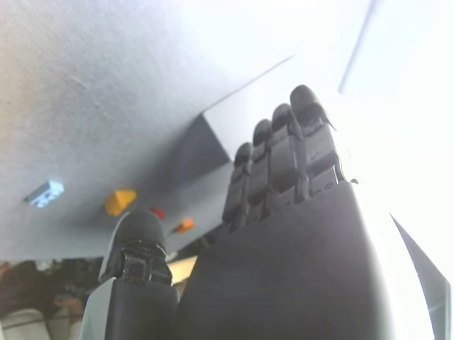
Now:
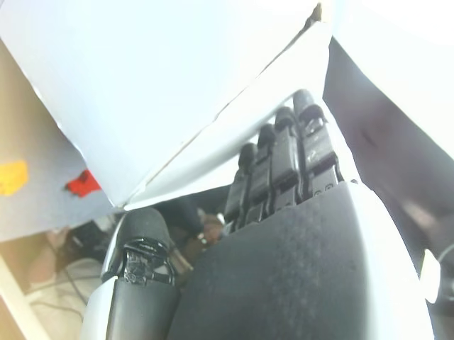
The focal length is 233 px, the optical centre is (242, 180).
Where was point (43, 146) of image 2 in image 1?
[151, 184]
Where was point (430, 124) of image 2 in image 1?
[402, 217]
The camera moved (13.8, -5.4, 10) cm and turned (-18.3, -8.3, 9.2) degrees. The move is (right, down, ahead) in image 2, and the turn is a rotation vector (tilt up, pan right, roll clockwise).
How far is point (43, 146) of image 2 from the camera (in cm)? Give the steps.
Match in image 1: (151, 184)
Lens distortion: small
Corrected for the turn = (151, 184) rotated by (18.3, 8.3, -9.2) degrees = (181, 121)
Shift in x = 181 - 43 = 138 px
Pixels from centre = 181 - 242 = -61 px
Depth = (focal length * move right - pixels from centre * move ahead) / shift = (233 * 13.8 - (-61) * 10) / 138 = (3215.4 - (-610)) / 138 = 3825.4 / 138 = 27.7 cm
